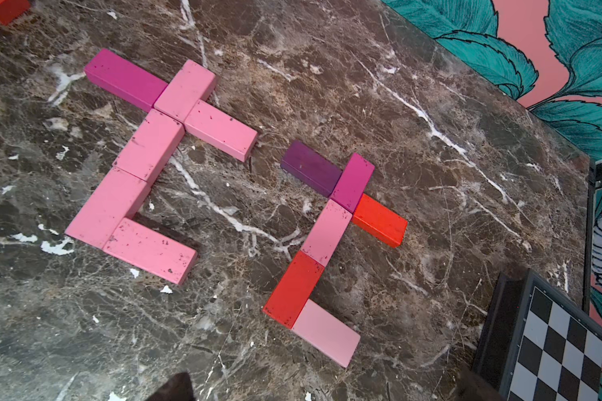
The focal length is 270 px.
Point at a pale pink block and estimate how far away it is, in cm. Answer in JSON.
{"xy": [319, 328], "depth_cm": 24.5}
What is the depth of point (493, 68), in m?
0.446
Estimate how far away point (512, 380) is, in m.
0.267
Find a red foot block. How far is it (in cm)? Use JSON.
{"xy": [292, 291], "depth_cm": 24.6}
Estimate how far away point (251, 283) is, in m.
0.250
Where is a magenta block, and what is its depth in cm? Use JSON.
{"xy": [123, 79], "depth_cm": 24.4}
